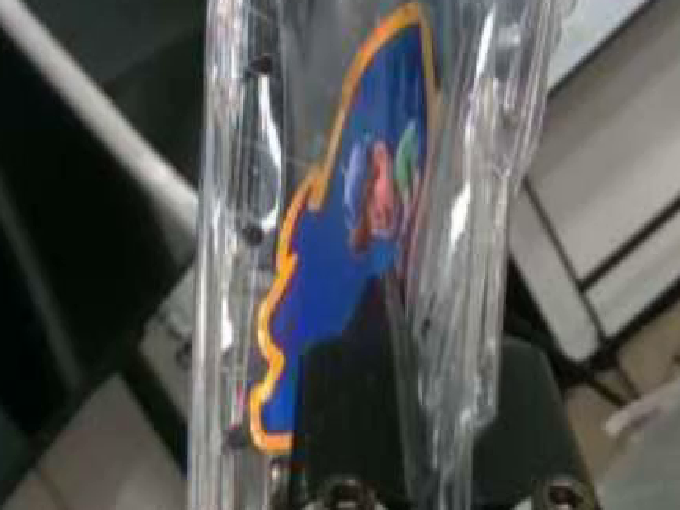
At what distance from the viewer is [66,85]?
3.305ft

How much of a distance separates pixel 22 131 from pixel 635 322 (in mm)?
2188

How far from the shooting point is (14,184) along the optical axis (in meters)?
0.931

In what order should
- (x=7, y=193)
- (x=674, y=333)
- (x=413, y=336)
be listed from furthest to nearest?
(x=674, y=333), (x=7, y=193), (x=413, y=336)

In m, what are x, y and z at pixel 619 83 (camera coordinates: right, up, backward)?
(0.918, 0.418, -2.496)

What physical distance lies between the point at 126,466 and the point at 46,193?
34.0 centimetres

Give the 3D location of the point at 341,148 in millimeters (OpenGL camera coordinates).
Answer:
(0, 15, -146)

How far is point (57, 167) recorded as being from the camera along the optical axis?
3.340 ft

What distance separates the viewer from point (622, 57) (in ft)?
8.130

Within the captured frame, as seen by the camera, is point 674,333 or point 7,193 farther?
point 674,333

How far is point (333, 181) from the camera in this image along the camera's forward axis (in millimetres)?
146

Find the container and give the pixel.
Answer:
[376,118]

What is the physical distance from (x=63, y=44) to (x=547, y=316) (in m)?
1.855

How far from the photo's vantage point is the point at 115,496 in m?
1.077

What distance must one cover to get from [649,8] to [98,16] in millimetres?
1764

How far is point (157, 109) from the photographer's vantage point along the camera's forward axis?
1090 millimetres

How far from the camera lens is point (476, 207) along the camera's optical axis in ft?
0.413
